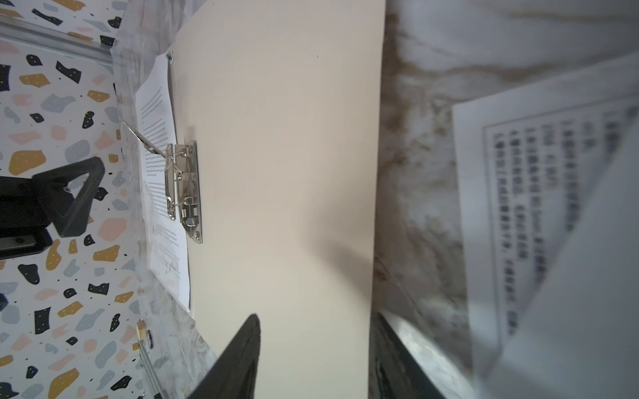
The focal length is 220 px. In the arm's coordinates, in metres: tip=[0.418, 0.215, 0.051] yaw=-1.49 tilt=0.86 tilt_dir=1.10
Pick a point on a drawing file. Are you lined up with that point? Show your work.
Drawing file: pixel (536, 207)
Going straight down, the gripper lands at: (350, 300)
Error right in the image ≈ 0.066 m
Error up in the image ≈ 0.049 m
Image right, in the arm's axes = (cos(yaw), sin(yaw)) = (cos(-1.49), sin(-1.49)) = (0.081, -0.997)
Image up, in the arm's axes = (-sin(yaw), cos(yaw)) = (0.997, 0.081)
Move = error right · image right + error up · image up = 0.066 · (0.081, -0.997) + 0.049 · (0.997, 0.081) = (0.054, -0.062) m
New position = tip + move = (0.418, 0.215) + (0.054, -0.062) = (0.472, 0.153) m
Length of the move = √(0.054² + (-0.062)²) = 0.082 m
Lined up (within 0.02 m)? 0.082 ≥ 0.02, so no
